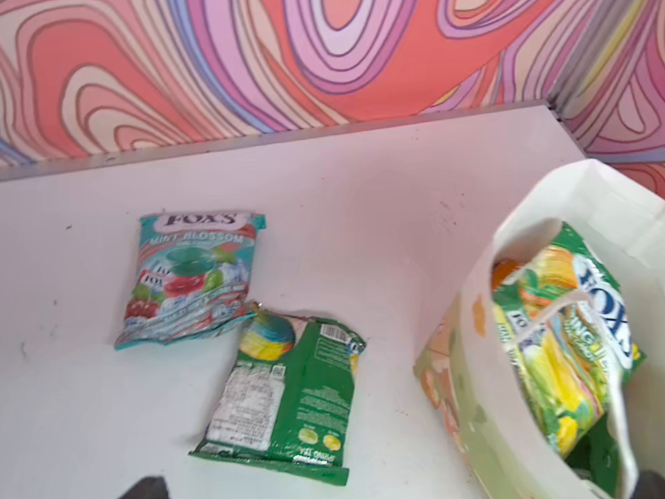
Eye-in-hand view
| the green packet near <284, 406> width, estimated | 12.0 cm |
